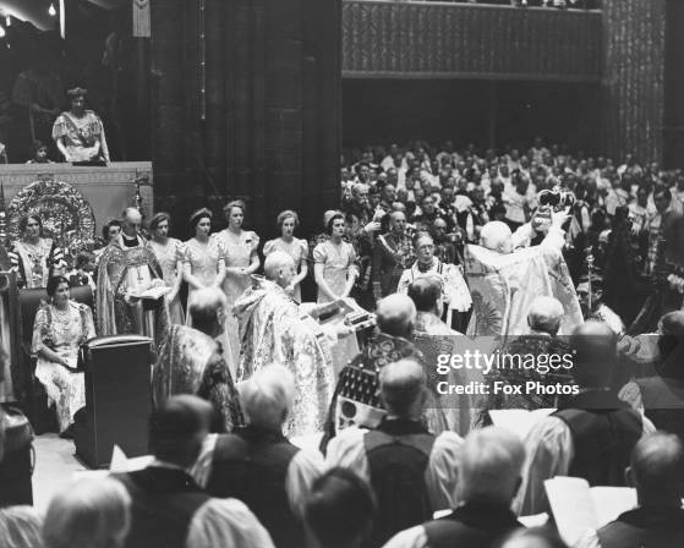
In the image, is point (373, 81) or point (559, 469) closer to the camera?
point (559, 469)

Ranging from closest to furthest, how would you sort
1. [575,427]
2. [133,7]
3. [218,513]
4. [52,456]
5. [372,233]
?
[218,513] < [575,427] < [52,456] < [372,233] < [133,7]

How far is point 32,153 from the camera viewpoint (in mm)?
14414

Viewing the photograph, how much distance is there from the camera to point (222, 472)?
4182mm

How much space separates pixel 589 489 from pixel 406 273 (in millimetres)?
5324

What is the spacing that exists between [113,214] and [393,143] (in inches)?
501

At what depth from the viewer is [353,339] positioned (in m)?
8.84

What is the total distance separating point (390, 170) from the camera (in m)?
19.8

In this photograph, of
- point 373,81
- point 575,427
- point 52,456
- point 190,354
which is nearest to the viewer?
point 575,427

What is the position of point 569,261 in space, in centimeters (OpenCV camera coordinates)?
(250, -14, 1310)

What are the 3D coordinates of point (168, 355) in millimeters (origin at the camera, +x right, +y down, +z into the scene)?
(-904, 423, 6222)

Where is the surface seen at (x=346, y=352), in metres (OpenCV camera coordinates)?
(0.04, 0.58, 8.81)

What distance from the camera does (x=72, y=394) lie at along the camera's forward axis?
8742 mm

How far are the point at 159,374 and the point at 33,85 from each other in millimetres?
9687

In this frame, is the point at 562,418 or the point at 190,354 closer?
the point at 562,418

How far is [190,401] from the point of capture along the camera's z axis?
12.9ft

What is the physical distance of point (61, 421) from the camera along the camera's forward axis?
345 inches

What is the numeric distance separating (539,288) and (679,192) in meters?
12.1

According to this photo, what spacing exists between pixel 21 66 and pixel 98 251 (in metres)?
5.20

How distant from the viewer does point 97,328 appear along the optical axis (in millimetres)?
9585

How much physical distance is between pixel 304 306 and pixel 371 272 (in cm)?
354

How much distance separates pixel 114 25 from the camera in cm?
1500

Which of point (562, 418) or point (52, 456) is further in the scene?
point (52, 456)
